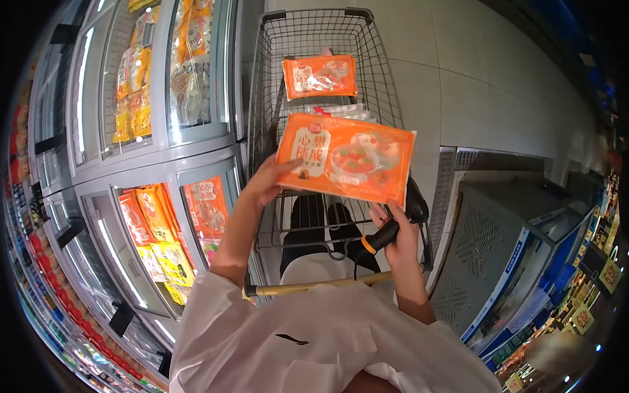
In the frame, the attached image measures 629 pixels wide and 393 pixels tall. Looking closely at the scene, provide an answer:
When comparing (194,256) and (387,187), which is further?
(194,256)

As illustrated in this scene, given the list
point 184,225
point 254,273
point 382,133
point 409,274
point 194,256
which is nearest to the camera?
point 409,274

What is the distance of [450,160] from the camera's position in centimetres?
139.2

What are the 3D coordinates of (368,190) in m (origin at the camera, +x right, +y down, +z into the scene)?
(0.099, -0.012, 0.376)

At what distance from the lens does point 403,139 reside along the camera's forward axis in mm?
379

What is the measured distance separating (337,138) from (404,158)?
0.138 metres

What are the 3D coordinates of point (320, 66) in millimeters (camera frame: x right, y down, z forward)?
(18, -498, 678)

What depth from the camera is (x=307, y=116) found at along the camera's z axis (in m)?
0.418

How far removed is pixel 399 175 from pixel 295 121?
23.9 centimetres

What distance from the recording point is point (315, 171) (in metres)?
0.396

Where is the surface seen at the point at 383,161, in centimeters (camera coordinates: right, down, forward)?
(13.2, -6.7, 37.9)

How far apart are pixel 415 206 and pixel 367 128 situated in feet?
0.598

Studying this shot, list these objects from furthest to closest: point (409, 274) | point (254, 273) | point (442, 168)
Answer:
point (442, 168) → point (254, 273) → point (409, 274)

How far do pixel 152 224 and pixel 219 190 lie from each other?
1.382ft

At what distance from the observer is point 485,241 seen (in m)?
1.142

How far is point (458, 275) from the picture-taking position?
4.757ft

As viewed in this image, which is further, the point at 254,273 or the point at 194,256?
the point at 254,273

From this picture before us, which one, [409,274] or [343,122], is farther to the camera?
[343,122]

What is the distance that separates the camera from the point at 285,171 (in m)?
0.391

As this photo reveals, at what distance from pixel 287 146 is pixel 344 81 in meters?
0.482

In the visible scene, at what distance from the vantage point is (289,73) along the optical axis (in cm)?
68.3

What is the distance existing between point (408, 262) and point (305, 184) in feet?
0.805

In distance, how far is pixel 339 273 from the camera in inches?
21.54
